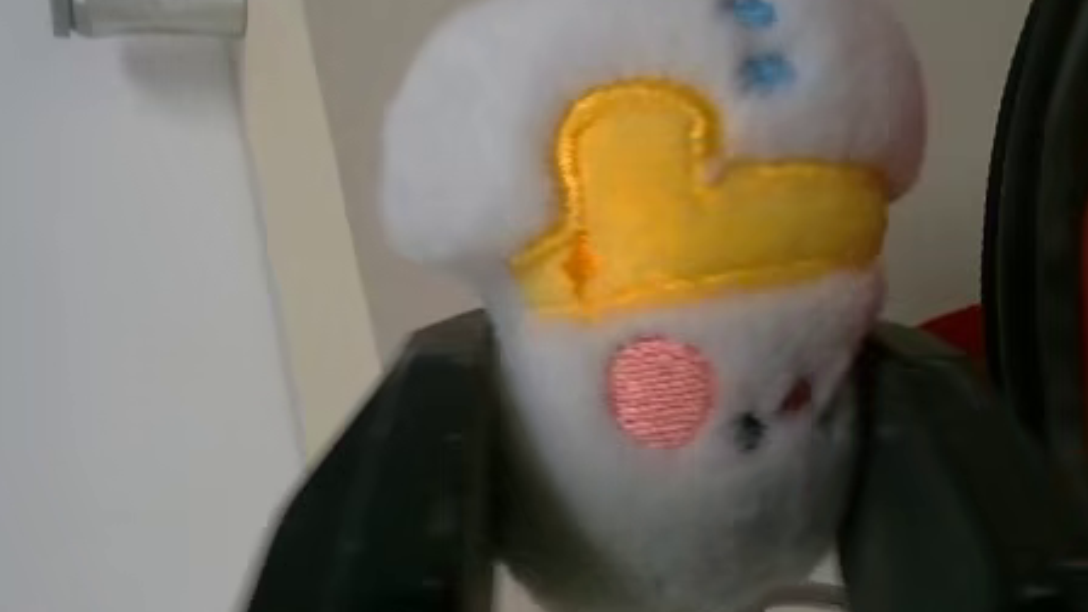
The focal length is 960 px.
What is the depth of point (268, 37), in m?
0.61
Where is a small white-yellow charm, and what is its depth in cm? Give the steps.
Pixel: (652, 159)
Endpoints: (382, 192), (877, 308)
Apparent span = √((877 − 382)² + (308 − 192)²) = 508 px
Real span ≈ 4.3 cm
Depth = focal length × real span ÷ apparent span = 960 × 4.3 ÷ 508 = 8.1 cm
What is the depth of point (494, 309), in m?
0.08
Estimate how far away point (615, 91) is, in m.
0.07
